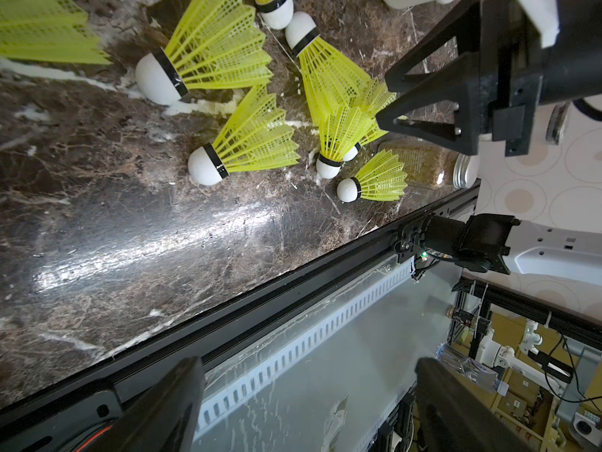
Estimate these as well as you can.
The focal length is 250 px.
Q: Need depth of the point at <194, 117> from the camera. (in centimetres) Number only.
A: 19.2
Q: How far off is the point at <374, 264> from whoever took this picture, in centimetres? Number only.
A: 41.1
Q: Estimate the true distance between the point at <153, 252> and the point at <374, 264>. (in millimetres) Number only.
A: 319
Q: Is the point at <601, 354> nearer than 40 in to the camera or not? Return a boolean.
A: True
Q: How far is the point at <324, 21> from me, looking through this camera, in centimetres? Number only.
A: 24.5
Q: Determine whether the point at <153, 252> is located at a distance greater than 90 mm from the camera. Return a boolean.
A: True
